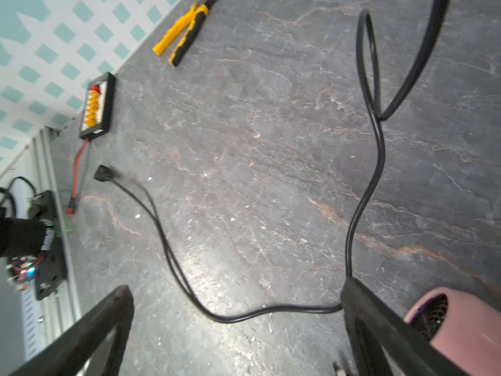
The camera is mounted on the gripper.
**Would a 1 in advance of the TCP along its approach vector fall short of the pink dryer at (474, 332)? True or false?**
false

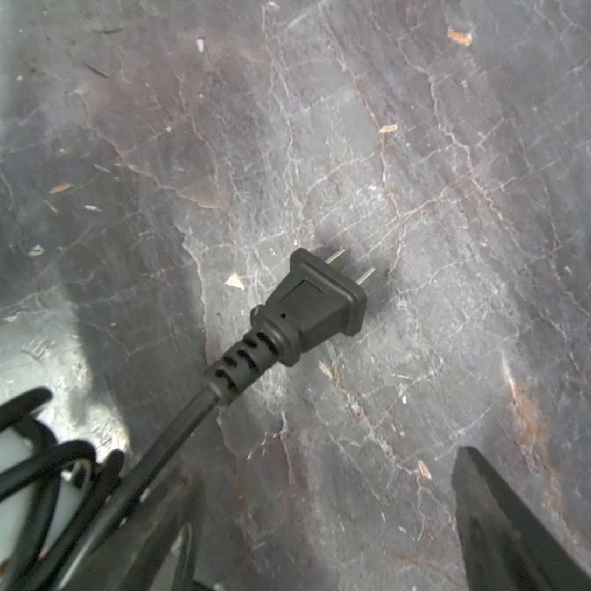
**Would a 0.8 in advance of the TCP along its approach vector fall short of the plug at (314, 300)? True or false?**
true

